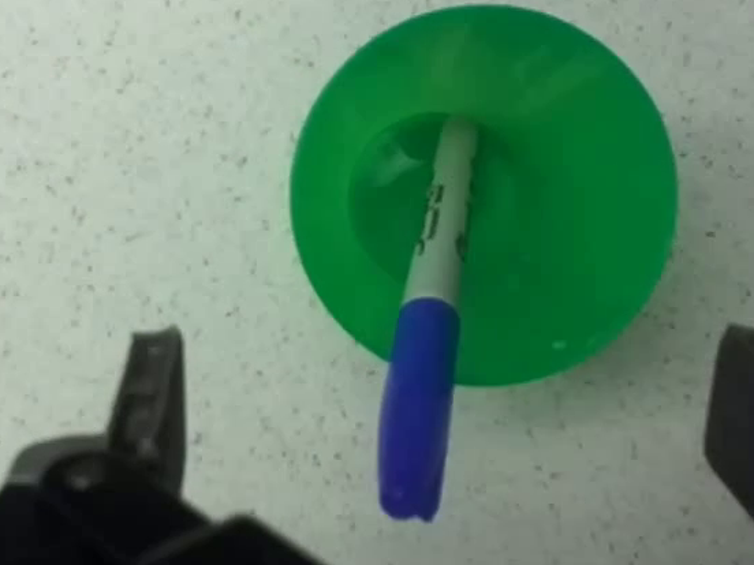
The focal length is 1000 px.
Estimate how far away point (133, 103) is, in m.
0.287
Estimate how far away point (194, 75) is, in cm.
28.5
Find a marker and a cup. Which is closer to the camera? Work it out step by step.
Marker: pixel (420, 404), depth ~ 18.3 cm
Cup: pixel (589, 202), depth ~ 23.8 cm
Depths: 18.3 < 23.8
Answer: marker
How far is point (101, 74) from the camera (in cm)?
28.7
